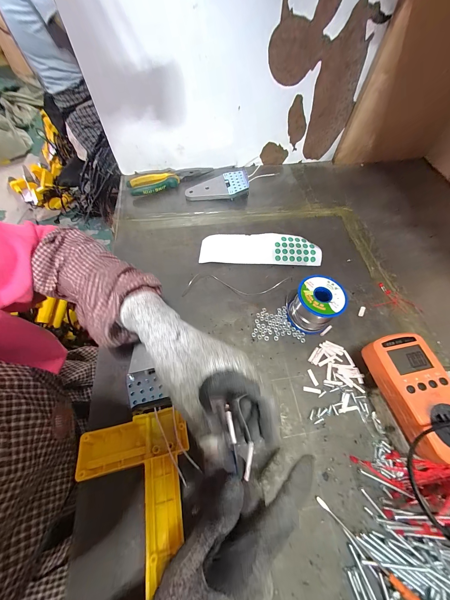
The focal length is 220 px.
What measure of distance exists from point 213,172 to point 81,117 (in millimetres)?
710

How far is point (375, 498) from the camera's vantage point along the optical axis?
24.3 centimetres

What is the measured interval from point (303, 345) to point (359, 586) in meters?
0.237

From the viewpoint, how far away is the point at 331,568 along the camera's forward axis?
0.718 ft

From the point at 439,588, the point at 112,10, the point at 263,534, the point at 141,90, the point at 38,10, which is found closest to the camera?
the point at 263,534

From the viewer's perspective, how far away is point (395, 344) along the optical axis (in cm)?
26.6

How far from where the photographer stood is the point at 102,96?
40.9 centimetres

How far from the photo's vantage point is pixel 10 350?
0.852 ft

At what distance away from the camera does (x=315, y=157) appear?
1.855 feet

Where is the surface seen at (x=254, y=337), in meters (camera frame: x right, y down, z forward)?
(0.044, 0.057, 0.334)

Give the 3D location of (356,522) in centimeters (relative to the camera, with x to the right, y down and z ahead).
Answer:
(14.0, 23.7, 23.5)

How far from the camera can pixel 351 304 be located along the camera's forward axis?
1.203 ft

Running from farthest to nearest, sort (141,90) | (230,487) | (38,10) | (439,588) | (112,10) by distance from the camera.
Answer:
(38,10) → (141,90) → (112,10) → (439,588) → (230,487)

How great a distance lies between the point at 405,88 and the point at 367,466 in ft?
3.076

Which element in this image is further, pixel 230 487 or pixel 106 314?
pixel 106 314

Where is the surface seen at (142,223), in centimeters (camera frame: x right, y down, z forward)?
(-16.8, -15.6, 44.6)

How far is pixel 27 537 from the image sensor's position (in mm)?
210

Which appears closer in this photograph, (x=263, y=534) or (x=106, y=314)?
(x=263, y=534)

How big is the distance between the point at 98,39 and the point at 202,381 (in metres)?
0.536

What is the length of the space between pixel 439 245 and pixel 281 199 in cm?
33.2

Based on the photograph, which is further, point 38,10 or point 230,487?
point 38,10

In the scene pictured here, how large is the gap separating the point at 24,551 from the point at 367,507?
13.43 inches

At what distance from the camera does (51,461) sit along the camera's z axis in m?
0.241
